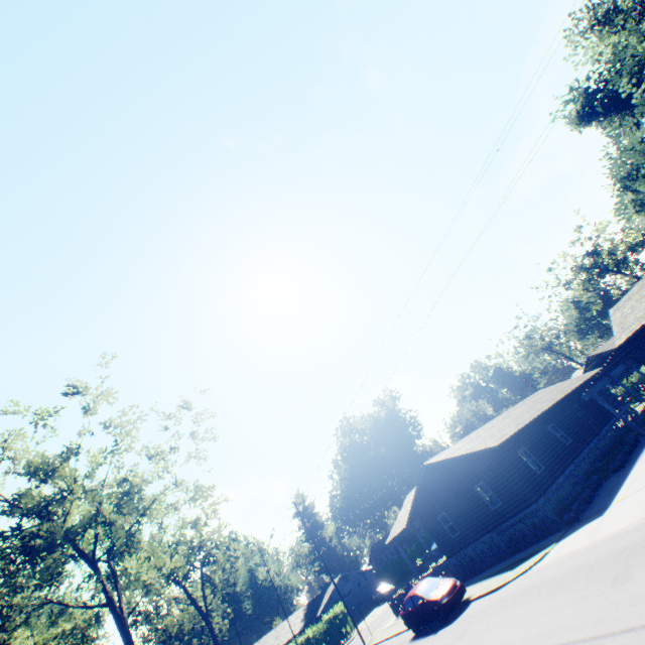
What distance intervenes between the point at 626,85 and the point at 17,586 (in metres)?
63.7

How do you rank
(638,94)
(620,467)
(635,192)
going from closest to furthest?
(620,467) → (638,94) → (635,192)

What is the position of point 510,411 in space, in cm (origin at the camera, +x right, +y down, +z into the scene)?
(1782, 846, 3058)

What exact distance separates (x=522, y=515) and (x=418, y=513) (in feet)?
29.4

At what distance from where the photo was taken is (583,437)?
24688 mm

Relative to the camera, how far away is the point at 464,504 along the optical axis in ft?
75.1

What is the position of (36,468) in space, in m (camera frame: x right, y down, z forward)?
(-16.33, 8.33, 18.44)

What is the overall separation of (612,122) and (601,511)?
39.5m

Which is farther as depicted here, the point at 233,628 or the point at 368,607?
the point at 233,628

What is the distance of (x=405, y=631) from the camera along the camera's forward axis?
20.5 m

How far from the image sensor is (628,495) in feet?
43.9

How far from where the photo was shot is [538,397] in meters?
31.2

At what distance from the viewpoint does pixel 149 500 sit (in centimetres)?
2316

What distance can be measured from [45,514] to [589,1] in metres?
55.2

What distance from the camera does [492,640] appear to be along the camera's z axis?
1073 centimetres

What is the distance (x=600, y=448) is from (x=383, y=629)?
21.9 m

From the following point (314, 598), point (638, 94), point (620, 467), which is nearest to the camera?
point (620, 467)

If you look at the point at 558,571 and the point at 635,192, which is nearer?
the point at 558,571

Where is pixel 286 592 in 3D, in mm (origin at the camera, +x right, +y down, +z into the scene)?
(-7877, 59352, 71000)

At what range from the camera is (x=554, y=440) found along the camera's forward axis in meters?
23.5

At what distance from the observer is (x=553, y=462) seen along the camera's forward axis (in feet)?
71.5

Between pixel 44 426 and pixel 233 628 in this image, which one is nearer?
pixel 44 426

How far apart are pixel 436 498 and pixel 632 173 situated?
34.9 m
